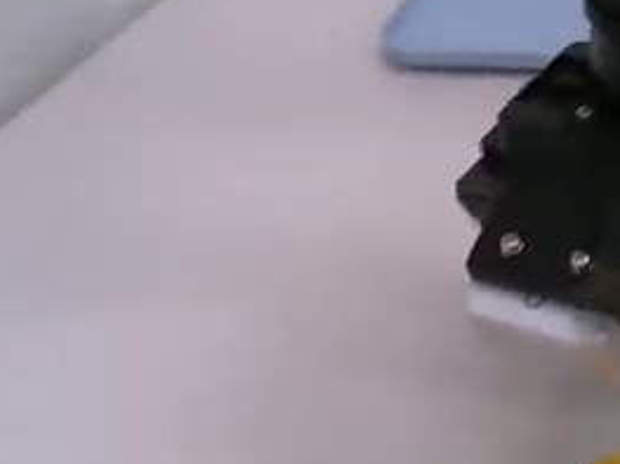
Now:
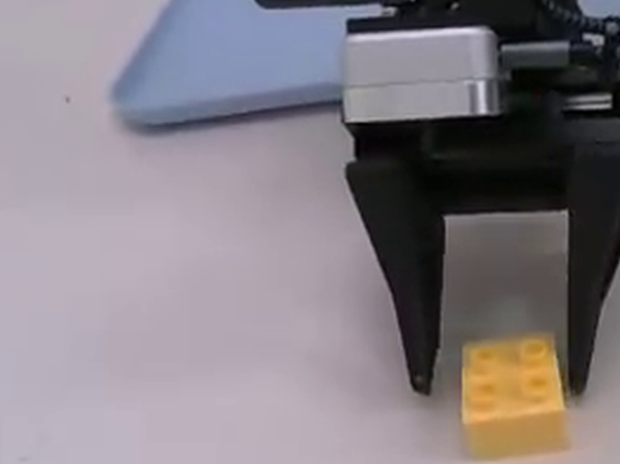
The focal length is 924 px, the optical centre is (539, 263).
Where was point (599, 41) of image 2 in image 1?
moved
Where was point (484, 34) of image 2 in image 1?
moved
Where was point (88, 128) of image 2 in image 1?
[355, 58]
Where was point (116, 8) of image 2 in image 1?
out of view
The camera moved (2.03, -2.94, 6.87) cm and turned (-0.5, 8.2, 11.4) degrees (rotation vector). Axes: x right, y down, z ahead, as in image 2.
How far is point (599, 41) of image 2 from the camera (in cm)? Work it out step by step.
Same point in image 1: it moved, so can't triangulate
Depth ~ 28.7 cm
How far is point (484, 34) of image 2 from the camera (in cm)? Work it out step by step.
Same point in image 1: it moved, so can't triangulate
Depth ~ 24.3 cm
